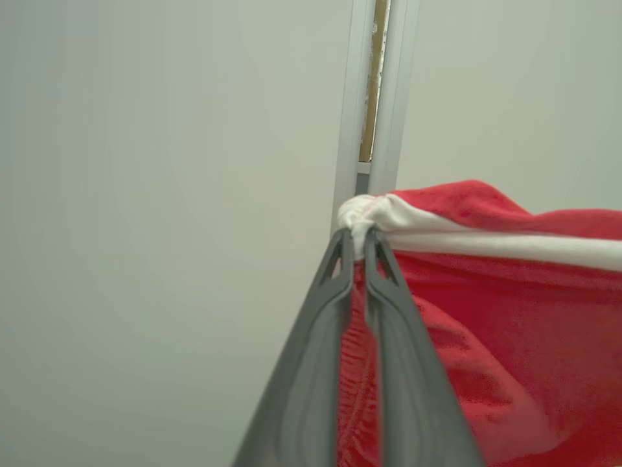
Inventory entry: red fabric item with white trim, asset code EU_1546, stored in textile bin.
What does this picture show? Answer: A gripper with two grey fingers is pinching a piece of red fabric with a white band in front of a pale surface.
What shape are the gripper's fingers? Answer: Long and tapered
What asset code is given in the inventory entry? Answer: The asset code is EU_1546.
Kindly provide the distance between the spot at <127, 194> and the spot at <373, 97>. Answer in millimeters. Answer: 312 mm
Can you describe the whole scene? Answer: Two grey gripper fingers reach up from the bottom of the view and pinch the white edge of a red cloth, which hangs in folds to the right. Behind it are plain, pale panels with a vertical strip between them, and a narrow brownish gap shows near the top.
